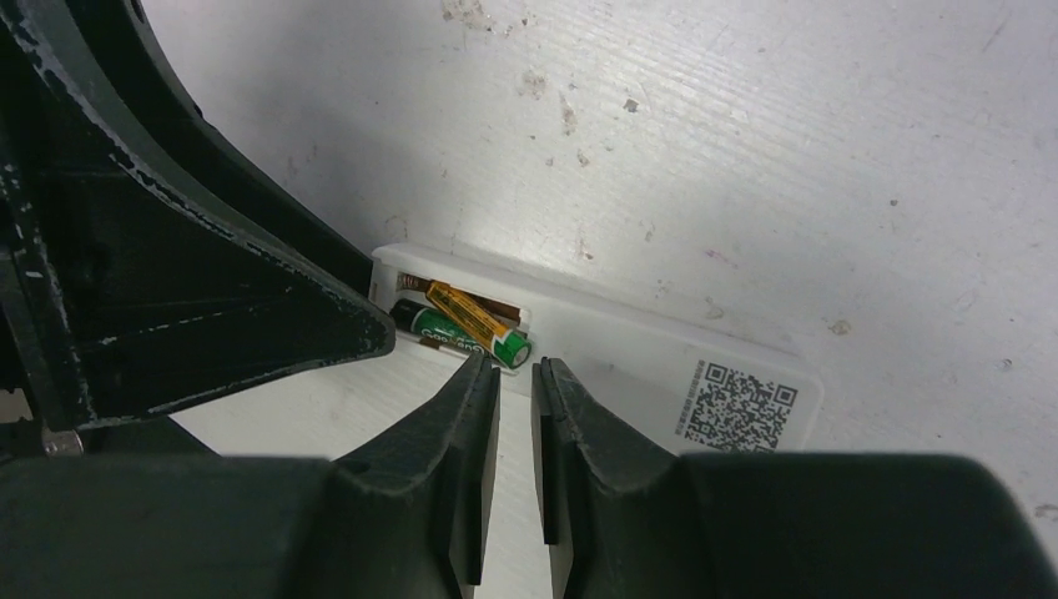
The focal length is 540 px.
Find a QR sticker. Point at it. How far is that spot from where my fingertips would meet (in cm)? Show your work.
Where the fingertips would meet: at (514, 365), depth ≈ 14.9 cm
QR sticker: at (736, 408), depth ≈ 15.8 cm
Ahead = object depth − fingertip depth = 15.8 − 14.9 = 0.9 cm
Right of the fingertips ≈ 6.5 cm
Down from the fingertips ≈ 1.4 cm
Total distance = √(ahead² + right² + down²) = √(0.9² + 6.5² + 1.4²) = 6.7 cm
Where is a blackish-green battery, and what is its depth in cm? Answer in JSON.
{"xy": [421, 318], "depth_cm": 18.7}
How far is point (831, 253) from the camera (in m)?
0.16
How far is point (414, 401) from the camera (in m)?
0.22
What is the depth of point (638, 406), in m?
0.17
